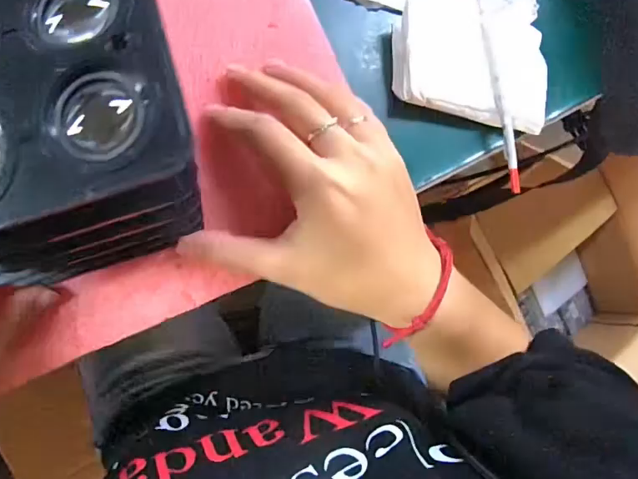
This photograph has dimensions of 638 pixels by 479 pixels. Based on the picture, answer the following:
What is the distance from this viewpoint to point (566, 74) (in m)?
0.35

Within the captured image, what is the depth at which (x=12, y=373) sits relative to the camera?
22.9 cm

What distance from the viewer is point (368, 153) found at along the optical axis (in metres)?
0.24

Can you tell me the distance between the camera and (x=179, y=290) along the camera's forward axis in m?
0.26

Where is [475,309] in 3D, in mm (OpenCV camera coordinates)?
(100, 44, 314)

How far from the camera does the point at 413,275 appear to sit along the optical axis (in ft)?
0.83

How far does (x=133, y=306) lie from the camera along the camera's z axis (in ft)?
0.83

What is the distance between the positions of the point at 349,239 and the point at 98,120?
15.6 cm

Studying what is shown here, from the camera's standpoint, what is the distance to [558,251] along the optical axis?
0.91 meters

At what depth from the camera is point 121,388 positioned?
1.644ft

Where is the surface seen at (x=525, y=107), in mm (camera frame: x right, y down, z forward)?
(134, -84, 305)

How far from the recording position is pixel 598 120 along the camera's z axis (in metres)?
0.37

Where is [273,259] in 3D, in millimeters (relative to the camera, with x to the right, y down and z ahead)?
(-22, 10, 245)
